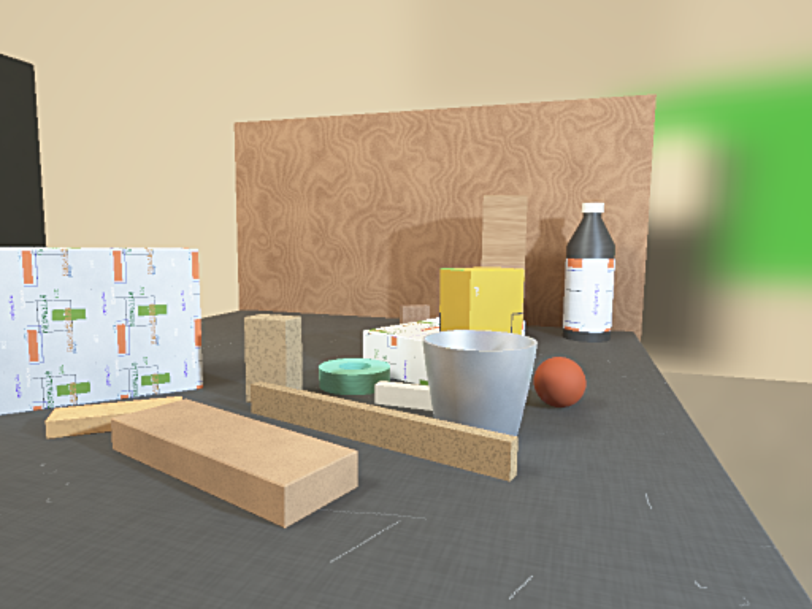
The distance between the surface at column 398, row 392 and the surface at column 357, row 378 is 5.0 centimetres.
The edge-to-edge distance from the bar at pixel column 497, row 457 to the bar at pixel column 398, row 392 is 6.6 centimetres.
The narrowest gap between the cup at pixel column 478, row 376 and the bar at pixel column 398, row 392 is 1.4 centimetres.
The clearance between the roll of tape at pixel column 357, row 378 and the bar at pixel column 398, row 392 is 2.0 centimetres.
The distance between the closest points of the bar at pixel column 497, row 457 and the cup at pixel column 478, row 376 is 2.2 centimetres.
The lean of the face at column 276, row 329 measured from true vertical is 1 degree.
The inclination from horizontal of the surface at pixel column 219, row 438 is 0 degrees.
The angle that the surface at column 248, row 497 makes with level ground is 90 degrees.
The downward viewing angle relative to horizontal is 7 degrees.
